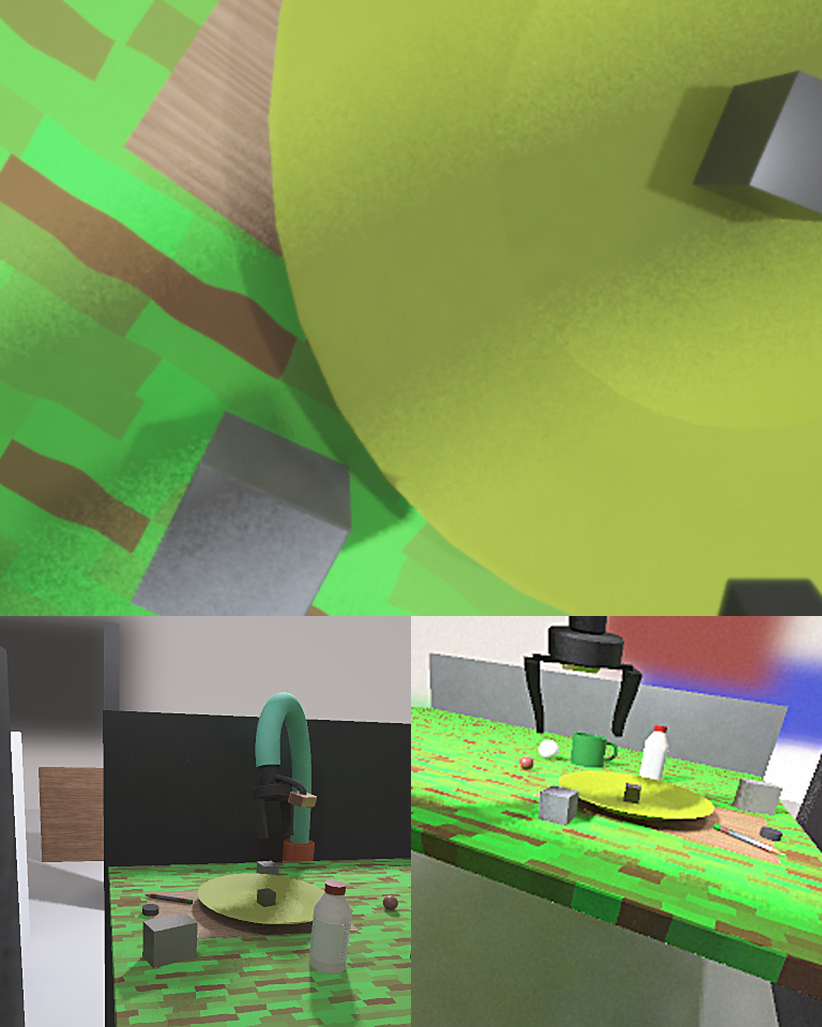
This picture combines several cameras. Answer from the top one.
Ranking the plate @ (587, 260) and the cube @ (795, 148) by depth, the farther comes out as the plate.
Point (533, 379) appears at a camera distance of 19 centimeters.
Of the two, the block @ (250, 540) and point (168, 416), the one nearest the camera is the block @ (250, 540).
